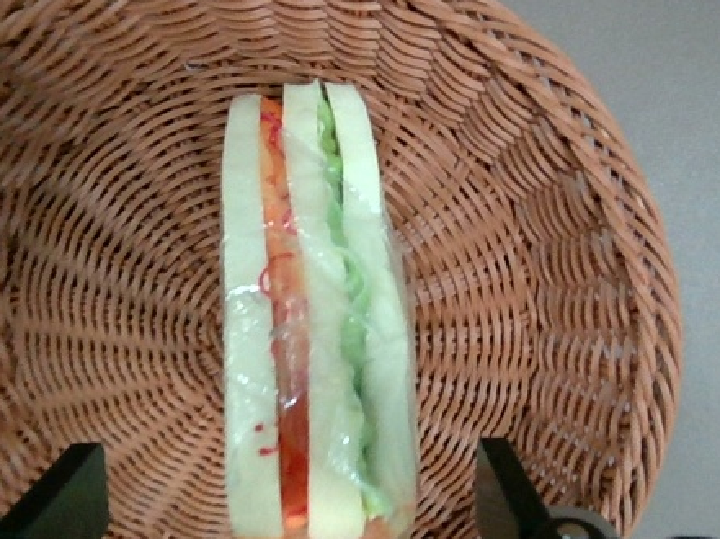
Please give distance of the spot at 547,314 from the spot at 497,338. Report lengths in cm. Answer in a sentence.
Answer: That's roughly 2.2 cm.
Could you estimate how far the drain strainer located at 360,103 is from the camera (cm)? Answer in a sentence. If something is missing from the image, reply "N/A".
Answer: N/A
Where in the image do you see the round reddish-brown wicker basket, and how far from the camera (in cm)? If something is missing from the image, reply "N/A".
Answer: 541,253, 24.3 cm
